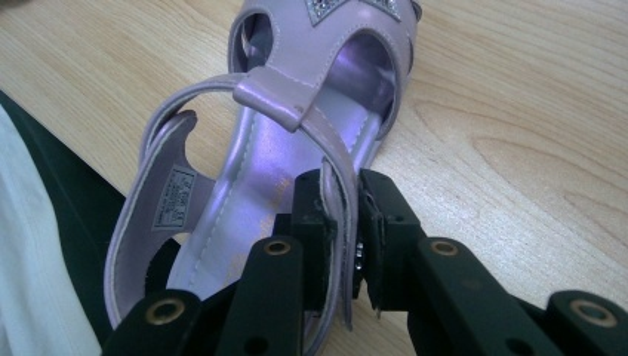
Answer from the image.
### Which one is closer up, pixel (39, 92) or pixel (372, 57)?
Pixel (372, 57).

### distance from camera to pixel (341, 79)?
~0.138m.

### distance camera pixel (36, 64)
~0.166m.

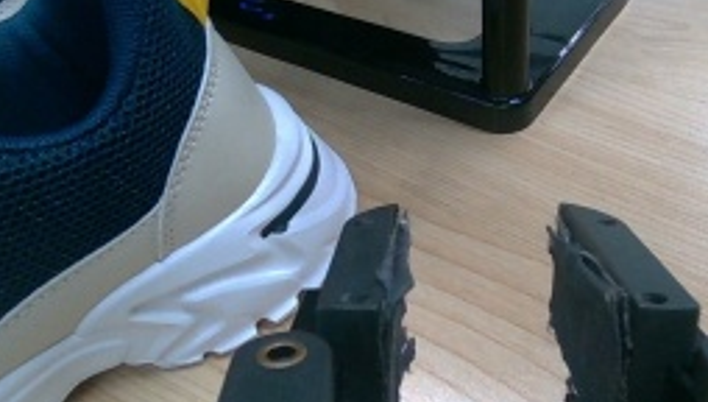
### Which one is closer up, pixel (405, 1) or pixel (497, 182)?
Pixel (497, 182).

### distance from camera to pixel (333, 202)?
~0.184m.

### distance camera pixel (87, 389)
~0.178m.

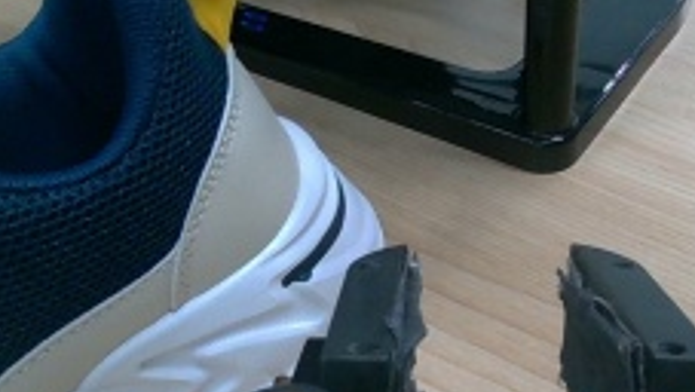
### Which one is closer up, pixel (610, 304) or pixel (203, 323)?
Pixel (610, 304).

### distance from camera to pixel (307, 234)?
~0.170m.

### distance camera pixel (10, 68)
~0.168m.

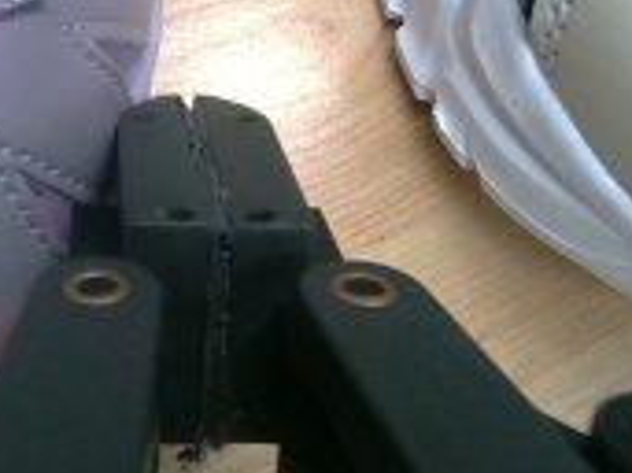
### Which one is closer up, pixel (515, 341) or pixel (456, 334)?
Pixel (456, 334).

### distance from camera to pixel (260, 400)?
~0.085m.

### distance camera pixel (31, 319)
~0.068m.

